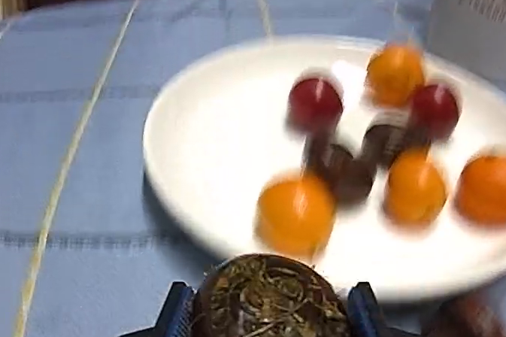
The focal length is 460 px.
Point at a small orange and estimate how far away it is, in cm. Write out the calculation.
Position in the image: (395, 71)
Endpoints: (395, 44), (395, 107)
Apparent span = 107 - 44 = 63 px
Actual span ~ 4.7 cm
Distance from the camera = focal length * actual span / apparent span = 460 * 4.7 / 63 = 34.3 cm
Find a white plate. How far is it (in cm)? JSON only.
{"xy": [215, 136], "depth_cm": 30.2}
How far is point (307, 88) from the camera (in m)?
0.30
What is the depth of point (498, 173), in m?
0.23
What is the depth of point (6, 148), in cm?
30.5
